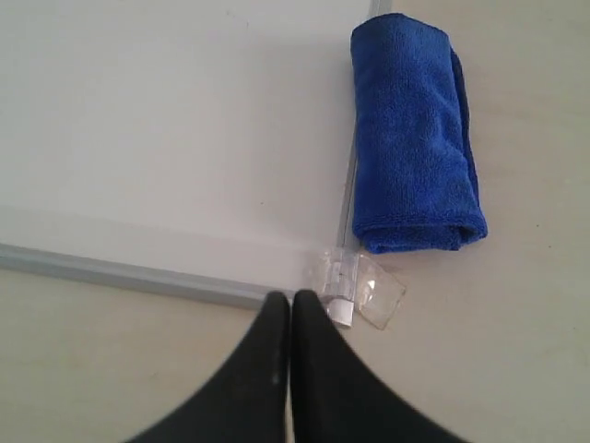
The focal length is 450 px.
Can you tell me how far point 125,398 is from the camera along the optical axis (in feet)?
0.872

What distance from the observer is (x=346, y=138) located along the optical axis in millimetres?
317

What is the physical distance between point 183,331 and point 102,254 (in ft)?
0.251

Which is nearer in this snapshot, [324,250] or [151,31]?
[324,250]

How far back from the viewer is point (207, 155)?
12.68 inches

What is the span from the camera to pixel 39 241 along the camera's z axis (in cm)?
30.8

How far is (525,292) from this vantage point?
0.882ft

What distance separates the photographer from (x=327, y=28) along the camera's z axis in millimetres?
357

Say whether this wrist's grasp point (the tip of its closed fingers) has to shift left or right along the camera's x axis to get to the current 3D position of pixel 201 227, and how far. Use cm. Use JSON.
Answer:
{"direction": "left", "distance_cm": 6.1}

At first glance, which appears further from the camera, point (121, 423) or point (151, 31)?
point (151, 31)

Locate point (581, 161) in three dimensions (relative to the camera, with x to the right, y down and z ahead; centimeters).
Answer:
(18.6, -2.7, 29.7)

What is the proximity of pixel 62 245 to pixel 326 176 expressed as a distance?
18.3 cm

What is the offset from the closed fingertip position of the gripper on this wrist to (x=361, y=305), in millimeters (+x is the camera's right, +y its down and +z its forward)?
(42, 30, 155)

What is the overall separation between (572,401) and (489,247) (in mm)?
91

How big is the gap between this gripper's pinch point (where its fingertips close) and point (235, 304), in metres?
0.166

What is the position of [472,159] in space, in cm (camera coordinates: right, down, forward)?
(11.5, -2.8, 29.3)

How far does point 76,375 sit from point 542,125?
0.337 metres

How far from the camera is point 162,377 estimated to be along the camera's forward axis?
0.880 ft

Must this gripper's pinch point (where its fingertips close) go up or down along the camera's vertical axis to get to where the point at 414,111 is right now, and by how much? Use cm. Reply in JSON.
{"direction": "up", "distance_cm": 8.7}

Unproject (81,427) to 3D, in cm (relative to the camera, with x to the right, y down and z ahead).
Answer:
(-12.1, 12.8, 26.2)

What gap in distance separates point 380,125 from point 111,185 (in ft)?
0.619

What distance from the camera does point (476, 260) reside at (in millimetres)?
279

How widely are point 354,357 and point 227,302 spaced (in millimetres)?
199

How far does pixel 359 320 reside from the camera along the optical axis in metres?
0.272

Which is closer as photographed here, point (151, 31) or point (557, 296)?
point (557, 296)
